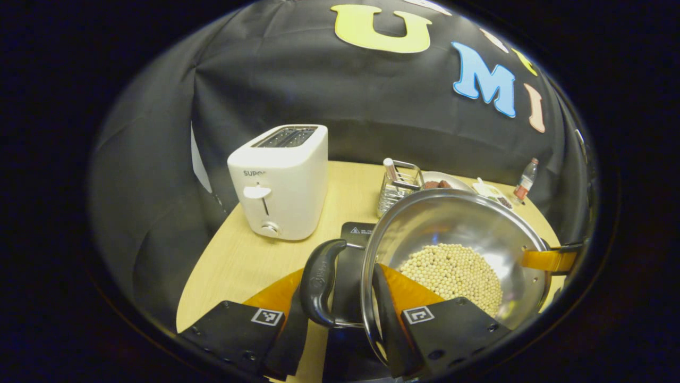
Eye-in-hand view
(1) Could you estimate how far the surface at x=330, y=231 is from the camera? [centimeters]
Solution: About 32.0 cm.
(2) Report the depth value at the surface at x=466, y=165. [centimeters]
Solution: 53.4 cm.
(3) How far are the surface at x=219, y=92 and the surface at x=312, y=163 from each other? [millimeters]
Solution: roughly 552 mm
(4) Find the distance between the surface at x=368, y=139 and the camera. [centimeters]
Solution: That's 52.1 cm.
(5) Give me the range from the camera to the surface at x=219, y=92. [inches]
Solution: Its depth is about 14.7 in.
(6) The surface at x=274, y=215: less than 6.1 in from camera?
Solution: no
